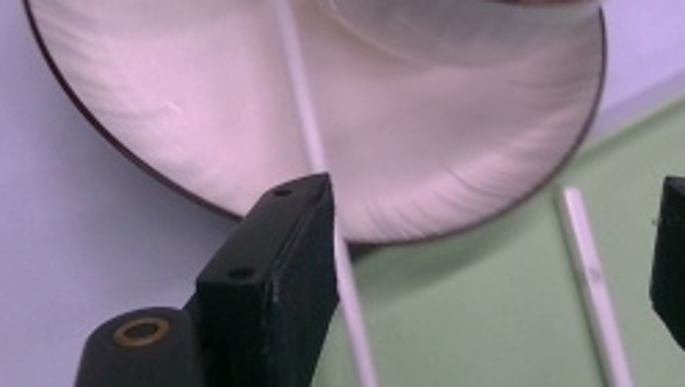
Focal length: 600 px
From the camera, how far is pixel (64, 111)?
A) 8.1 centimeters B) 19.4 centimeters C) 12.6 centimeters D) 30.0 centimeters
B)
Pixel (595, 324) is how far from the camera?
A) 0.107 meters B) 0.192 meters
B)
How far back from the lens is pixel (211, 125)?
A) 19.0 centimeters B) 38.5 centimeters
A)
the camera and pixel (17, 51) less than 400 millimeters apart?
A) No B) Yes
B)
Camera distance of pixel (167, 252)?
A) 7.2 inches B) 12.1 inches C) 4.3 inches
A)
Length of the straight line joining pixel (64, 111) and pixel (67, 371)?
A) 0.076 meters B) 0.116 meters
A)
